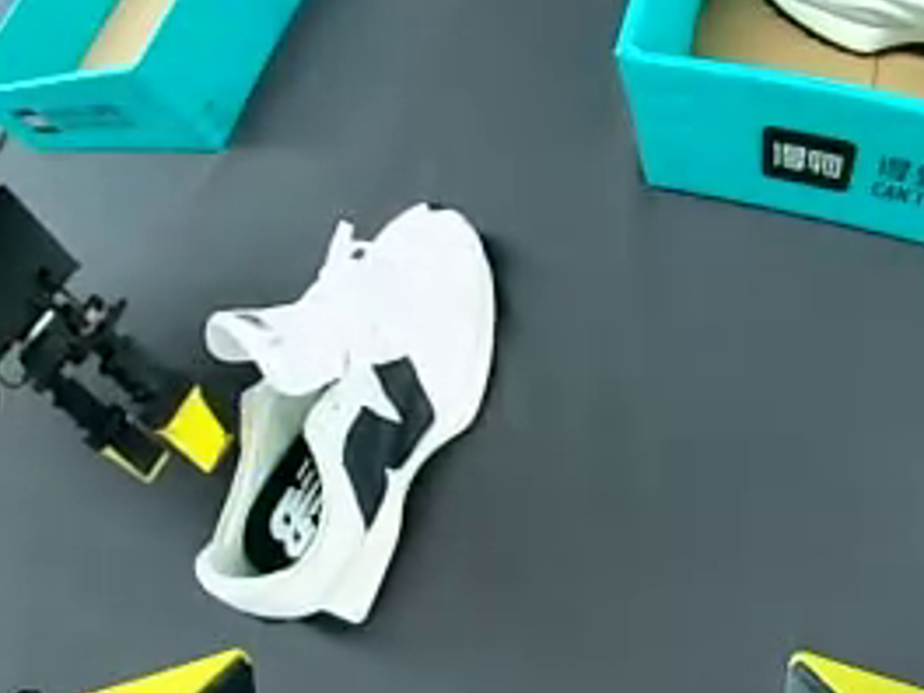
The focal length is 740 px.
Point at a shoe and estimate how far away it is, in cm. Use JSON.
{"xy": [348, 414], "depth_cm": 42.4}
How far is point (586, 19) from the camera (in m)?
0.550
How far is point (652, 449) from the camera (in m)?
0.451
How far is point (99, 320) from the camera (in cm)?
31.4
